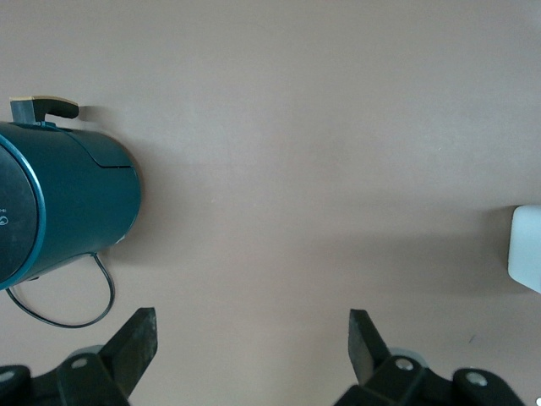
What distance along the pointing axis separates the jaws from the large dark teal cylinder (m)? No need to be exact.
0.27m.
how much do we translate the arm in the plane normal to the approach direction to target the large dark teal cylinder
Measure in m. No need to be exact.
Left 0.26m, up 0.06m.
